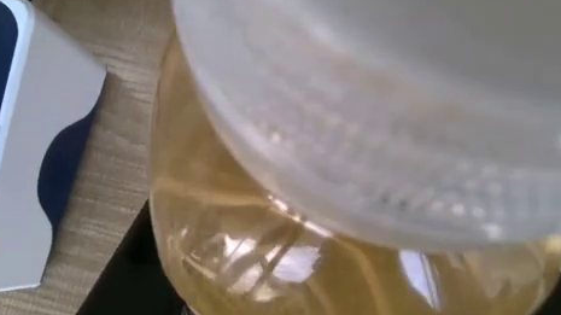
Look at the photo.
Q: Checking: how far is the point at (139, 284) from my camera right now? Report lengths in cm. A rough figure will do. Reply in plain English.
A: 8 cm.
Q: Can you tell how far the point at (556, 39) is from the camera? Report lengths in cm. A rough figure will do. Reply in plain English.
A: Roughly 17 cm.
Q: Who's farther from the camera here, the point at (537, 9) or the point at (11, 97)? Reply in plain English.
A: I think the point at (537, 9).
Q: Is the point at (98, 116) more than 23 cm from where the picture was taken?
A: No.
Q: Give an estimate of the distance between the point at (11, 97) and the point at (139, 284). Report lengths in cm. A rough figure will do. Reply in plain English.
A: About 8 cm, straight-line.
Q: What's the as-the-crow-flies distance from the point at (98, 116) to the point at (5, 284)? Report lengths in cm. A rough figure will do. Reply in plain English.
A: ~8 cm
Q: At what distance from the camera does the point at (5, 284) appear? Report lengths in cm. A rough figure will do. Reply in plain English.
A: 14 cm or so.
